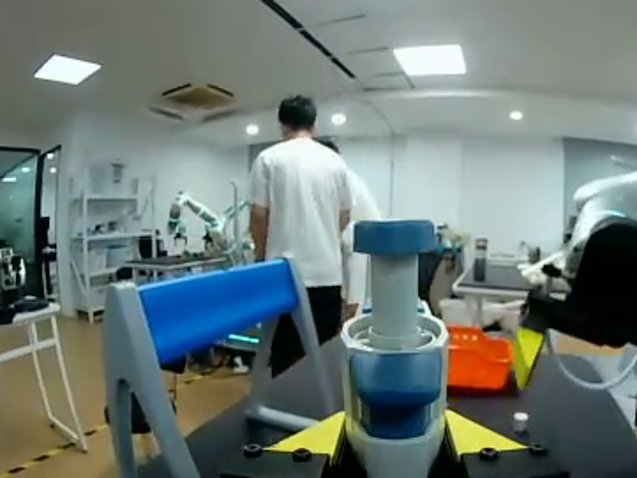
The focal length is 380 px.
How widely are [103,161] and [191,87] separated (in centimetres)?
149.6

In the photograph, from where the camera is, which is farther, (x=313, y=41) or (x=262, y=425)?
(x=313, y=41)

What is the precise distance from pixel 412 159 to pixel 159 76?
12.238ft

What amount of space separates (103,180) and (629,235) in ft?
16.52

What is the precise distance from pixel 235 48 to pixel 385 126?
9.443ft

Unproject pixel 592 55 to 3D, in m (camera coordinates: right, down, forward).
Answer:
(2.185, -1.663, 2.274)

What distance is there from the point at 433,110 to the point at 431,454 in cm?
483.3

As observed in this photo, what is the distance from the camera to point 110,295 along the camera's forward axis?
0.896 ft

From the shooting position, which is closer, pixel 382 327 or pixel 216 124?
pixel 382 327

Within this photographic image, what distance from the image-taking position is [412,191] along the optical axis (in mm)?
5461

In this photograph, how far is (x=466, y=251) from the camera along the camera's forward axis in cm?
490.7

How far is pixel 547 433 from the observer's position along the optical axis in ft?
1.47

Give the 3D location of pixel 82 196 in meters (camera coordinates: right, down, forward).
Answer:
(-2.941, -0.580, 3.937)

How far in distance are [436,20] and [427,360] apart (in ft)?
9.74

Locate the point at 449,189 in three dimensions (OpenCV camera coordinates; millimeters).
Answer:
(1888, -750, 5239)

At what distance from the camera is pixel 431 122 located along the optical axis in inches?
193.42

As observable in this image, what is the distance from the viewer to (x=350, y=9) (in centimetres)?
235.1

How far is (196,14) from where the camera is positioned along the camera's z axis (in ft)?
7.63

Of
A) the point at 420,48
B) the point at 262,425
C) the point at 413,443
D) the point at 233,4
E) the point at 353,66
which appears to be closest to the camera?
the point at 413,443

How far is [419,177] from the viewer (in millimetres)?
5418

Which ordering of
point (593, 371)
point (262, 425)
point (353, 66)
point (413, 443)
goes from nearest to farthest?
1. point (413, 443)
2. point (262, 425)
3. point (593, 371)
4. point (353, 66)

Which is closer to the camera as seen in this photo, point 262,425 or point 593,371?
point 262,425

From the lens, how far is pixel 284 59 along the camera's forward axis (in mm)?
3271
